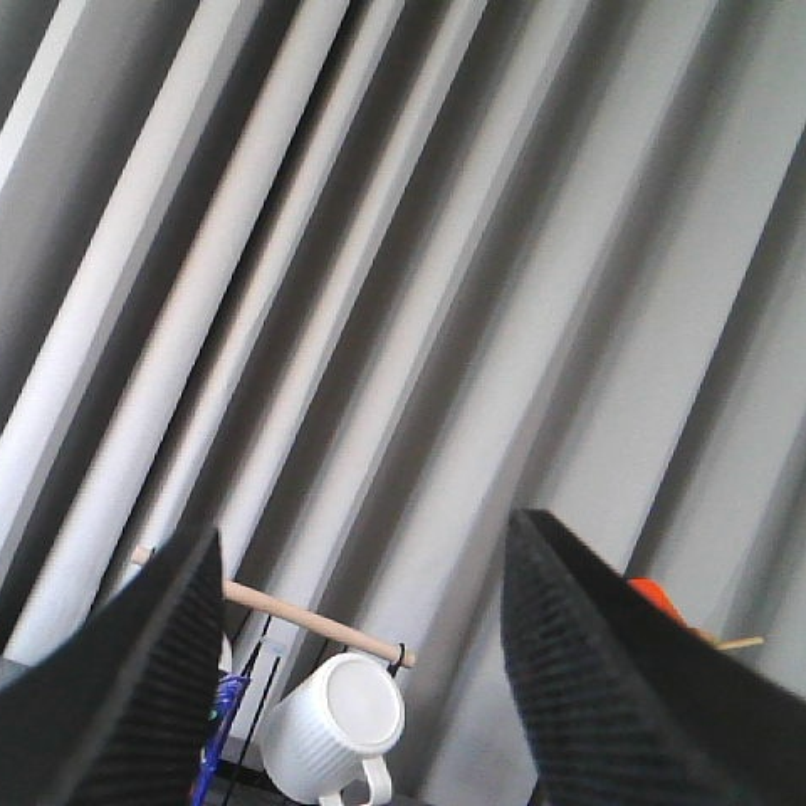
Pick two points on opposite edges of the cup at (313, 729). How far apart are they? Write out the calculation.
Real span ≈ 11.1 cm
Edge pixels: (264, 729), (402, 729)
Apparent span = 402 - 264 = 138 px
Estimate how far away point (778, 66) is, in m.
0.861
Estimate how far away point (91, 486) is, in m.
0.770
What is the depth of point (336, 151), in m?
0.784
